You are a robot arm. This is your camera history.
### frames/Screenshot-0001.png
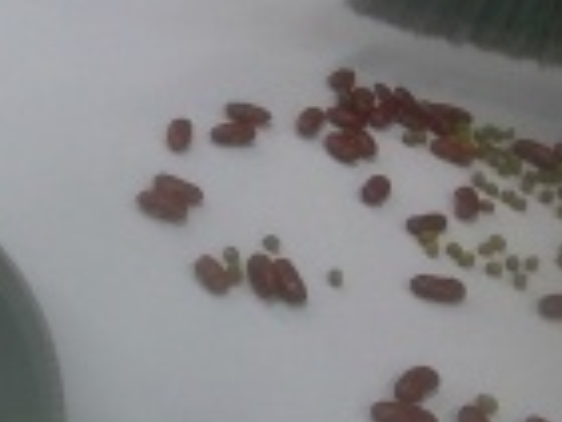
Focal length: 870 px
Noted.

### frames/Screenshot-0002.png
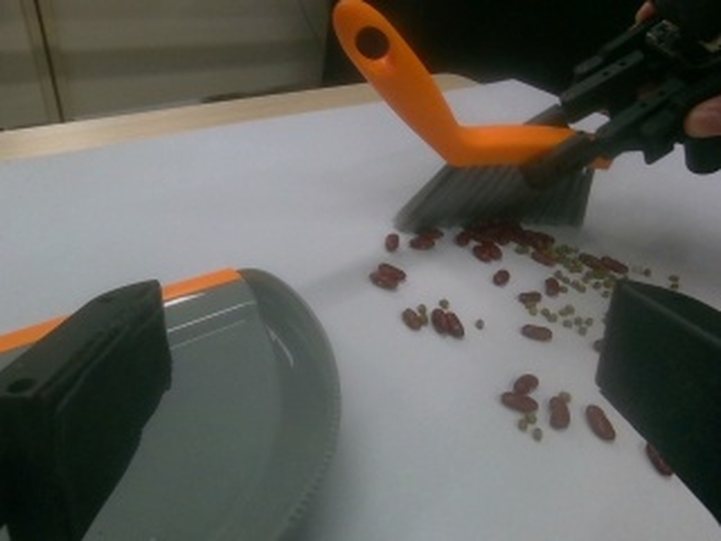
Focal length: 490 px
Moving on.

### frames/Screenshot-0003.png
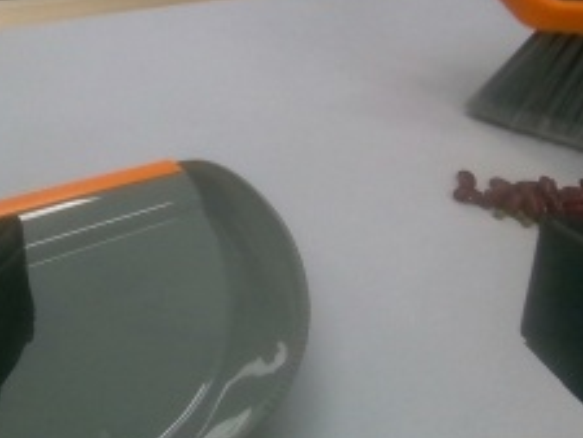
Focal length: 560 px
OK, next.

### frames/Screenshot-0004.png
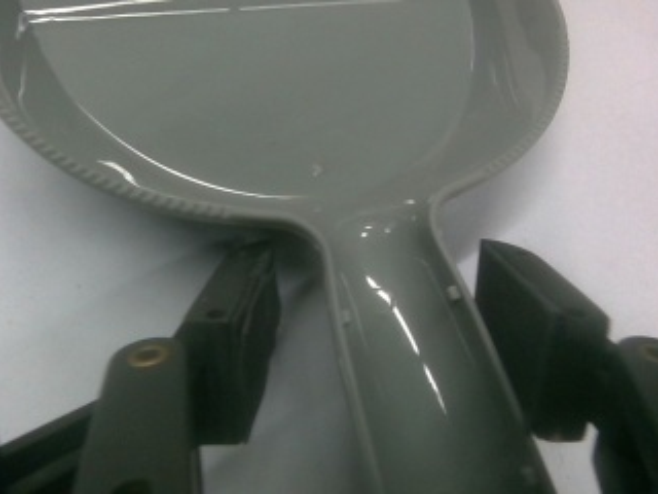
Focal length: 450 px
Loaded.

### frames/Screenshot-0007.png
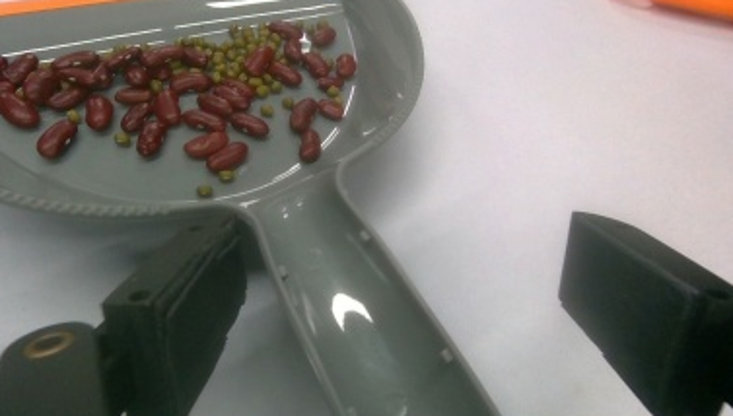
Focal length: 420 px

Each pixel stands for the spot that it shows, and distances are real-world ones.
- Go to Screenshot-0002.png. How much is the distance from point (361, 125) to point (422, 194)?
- Best guess: 16.9 centimeters.
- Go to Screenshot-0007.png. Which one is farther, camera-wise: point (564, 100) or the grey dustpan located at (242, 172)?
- Looks like point (564, 100).
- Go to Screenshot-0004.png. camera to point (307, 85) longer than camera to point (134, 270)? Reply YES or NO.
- YES.
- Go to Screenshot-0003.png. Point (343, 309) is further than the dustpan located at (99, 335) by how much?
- That's about 3.8 centimeters.
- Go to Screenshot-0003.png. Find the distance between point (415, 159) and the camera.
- Close to 32.2 centimeters.
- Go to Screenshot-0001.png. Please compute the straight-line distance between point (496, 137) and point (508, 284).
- Somewhere around 8.2 centimeters.
